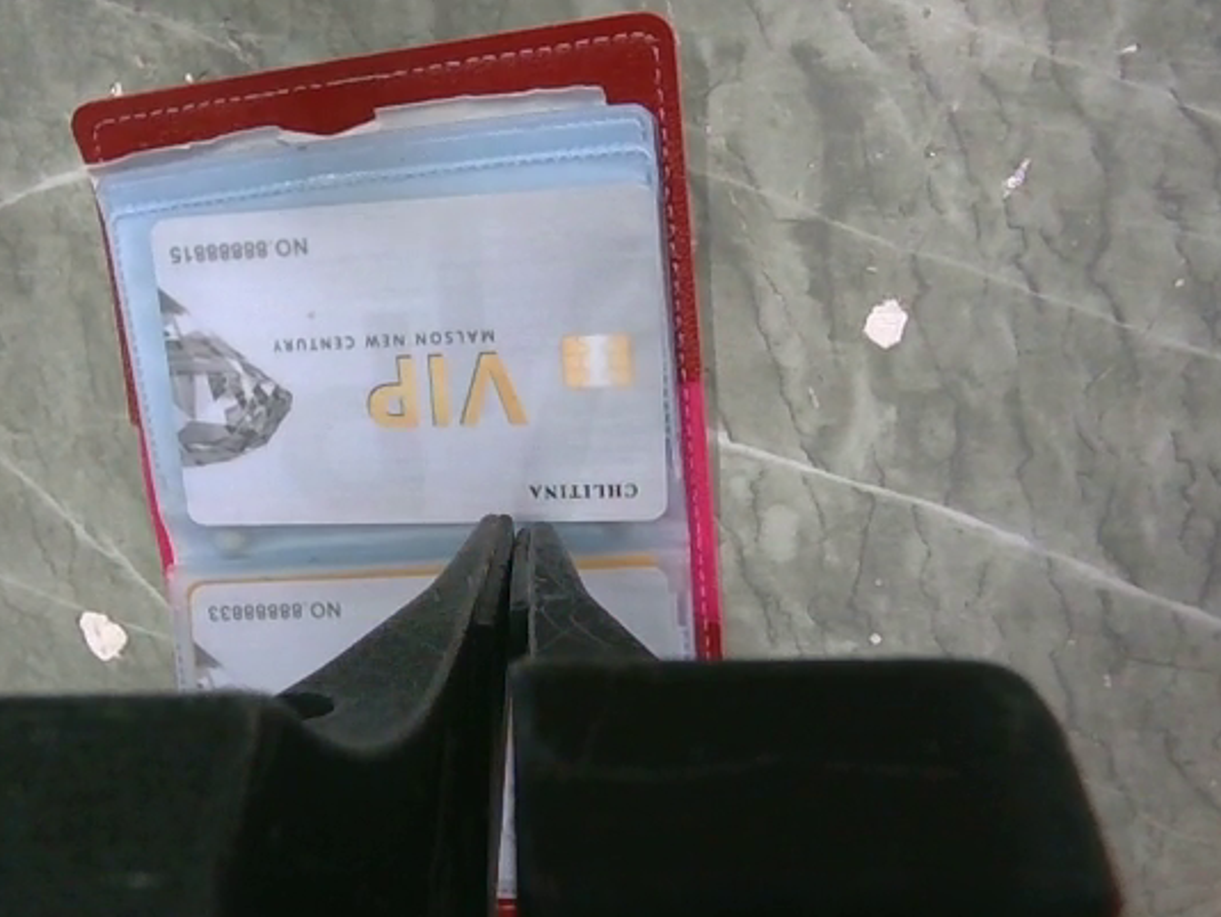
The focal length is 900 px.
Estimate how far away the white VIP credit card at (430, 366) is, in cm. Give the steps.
True size ≈ 8.7 cm
Edges: (173, 385), (668, 349)
Size in pixels = sqrt((668 - 173)^2 + (385 - 349)^2) = 496 px
Depth = focal length * true size / size in pixels = 900 * 8.7 / 496 = 15.8 cm
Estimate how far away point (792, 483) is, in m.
0.156
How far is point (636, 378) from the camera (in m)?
0.150
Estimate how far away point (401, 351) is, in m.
0.152
